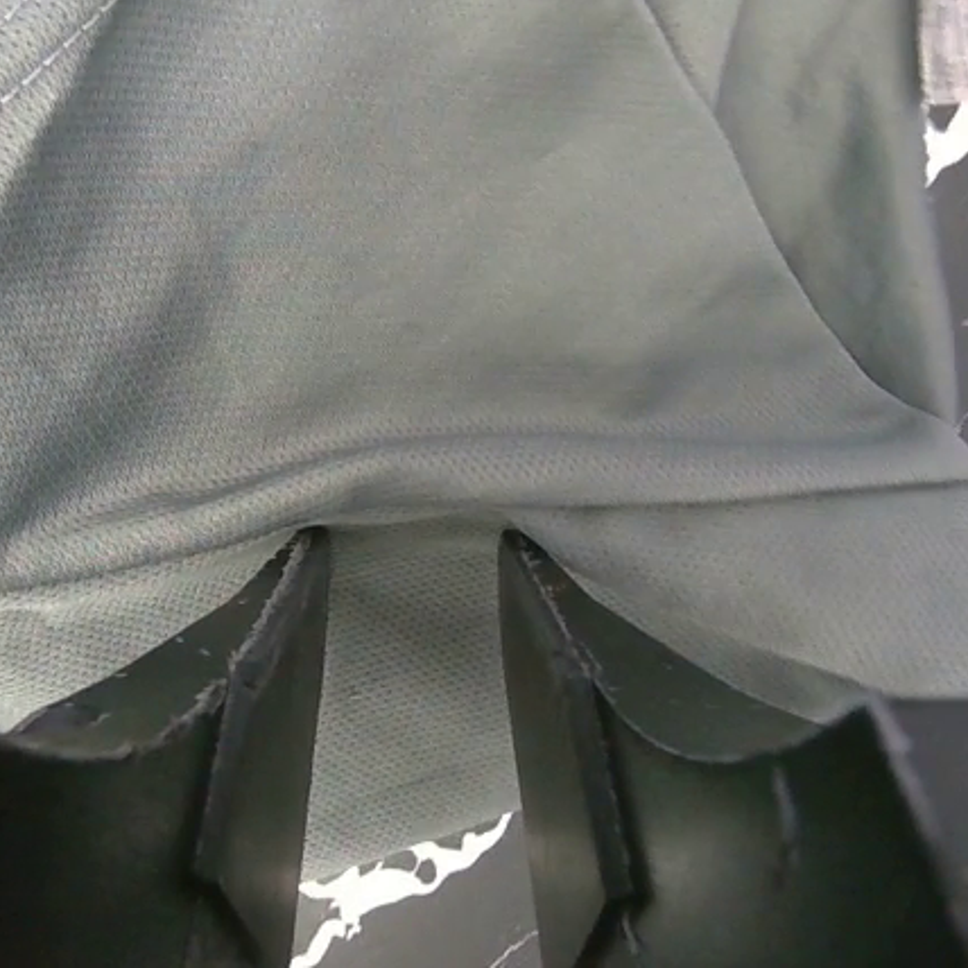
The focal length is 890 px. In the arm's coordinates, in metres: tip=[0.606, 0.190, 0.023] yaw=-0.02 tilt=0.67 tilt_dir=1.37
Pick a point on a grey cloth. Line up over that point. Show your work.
Grey cloth: at (152, 227)
Spot straight below the gripper: (408, 545)
Gap right in the image ≈ -0.039 m
Gap up in the image ≈ 0.053 m
Image right, in the arm's axes = (cos(yaw), sin(yaw)) = (cos(-0.02), sin(-0.02)) = (1.000, -0.020)
Image up, in the arm's axes = (-sin(yaw), cos(yaw)) = (0.020, 1.000)
Move = gap right × image right + gap up × image up = -0.039 × (1.000, -0.020) + 0.053 × (0.020, 1.000) = (-0.038, 0.054) m
Goal = tip + move = (0.606, 0.190) + (-0.038, 0.054) = (0.568, 0.244) m
Length of the move = √((-0.038)² + 0.054²) = 0.066 m
Lined up already (within 0.02 m)? 0.066 ≥ 0.02, so no
